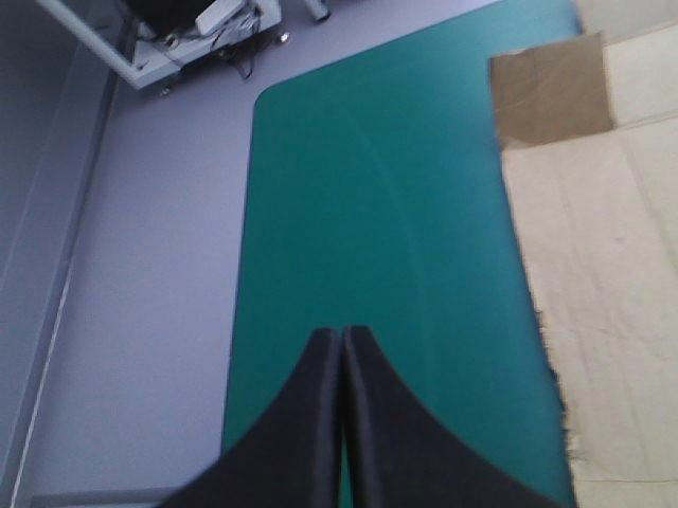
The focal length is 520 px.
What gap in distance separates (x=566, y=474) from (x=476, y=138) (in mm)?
293

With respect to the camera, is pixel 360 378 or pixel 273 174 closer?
pixel 360 378

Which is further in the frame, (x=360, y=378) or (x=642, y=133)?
(x=642, y=133)

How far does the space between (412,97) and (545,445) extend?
358mm

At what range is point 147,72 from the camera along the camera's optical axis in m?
1.072

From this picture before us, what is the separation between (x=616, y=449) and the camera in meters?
0.335

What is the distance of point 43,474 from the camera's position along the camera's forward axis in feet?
2.380

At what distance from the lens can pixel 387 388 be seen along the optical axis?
3.47 inches

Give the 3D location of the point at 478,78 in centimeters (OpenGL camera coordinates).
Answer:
(14.6, 15.2, -53.6)

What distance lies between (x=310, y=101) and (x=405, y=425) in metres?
0.591

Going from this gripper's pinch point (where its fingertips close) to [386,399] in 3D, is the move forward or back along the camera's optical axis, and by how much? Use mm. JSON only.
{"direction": "back", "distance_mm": 35}

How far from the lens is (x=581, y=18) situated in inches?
20.27

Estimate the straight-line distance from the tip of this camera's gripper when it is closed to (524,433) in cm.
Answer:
29.8

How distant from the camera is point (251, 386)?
18.94 inches

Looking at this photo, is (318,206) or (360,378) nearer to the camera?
(360,378)

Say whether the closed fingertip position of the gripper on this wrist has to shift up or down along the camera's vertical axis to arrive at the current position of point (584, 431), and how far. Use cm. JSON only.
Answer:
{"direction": "down", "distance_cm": 10.2}

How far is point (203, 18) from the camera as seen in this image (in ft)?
3.313

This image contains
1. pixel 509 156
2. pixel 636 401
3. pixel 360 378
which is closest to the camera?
pixel 360 378

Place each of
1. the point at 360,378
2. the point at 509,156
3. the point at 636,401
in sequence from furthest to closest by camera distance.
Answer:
the point at 509,156 → the point at 636,401 → the point at 360,378

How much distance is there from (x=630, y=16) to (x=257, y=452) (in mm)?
558

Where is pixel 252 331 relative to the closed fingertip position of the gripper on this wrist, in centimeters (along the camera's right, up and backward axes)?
(-8.2, -7.0, -39.0)

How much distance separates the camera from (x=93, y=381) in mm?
772

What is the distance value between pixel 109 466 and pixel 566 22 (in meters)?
0.746

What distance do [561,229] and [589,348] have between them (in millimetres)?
98

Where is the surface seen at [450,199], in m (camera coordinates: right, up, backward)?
(0.106, 0.026, -0.481)

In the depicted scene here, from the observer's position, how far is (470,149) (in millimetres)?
497

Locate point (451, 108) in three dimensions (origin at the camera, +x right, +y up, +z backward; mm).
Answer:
(118, 121, -532)
